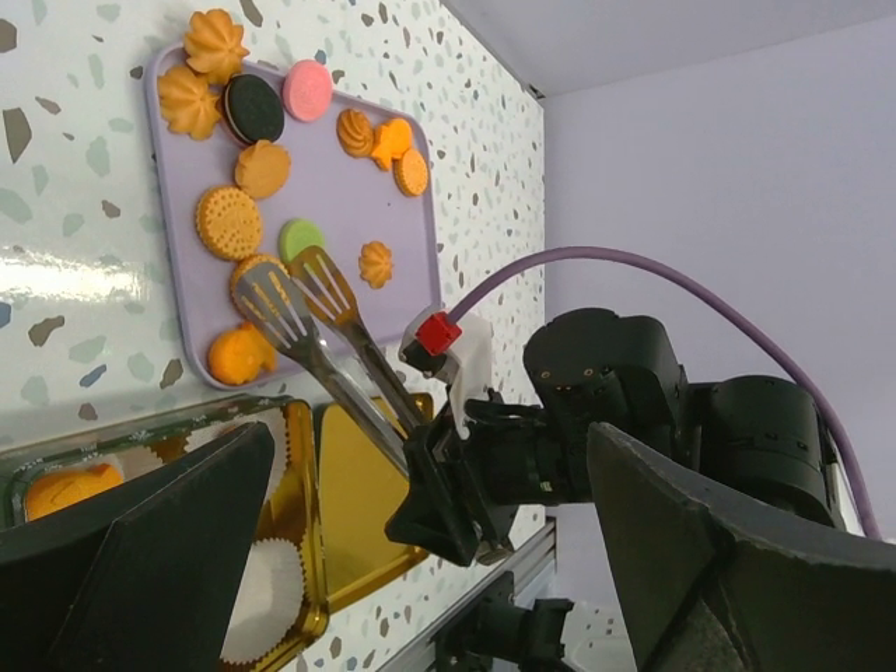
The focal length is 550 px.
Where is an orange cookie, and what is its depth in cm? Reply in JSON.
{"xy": [240, 354], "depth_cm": 35.7}
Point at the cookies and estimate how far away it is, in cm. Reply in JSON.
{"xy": [230, 221], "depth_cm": 35.8}
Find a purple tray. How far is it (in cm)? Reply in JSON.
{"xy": [378, 198], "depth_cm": 51.6}
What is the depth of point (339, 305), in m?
0.393
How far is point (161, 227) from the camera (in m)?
0.330
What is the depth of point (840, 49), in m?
0.745
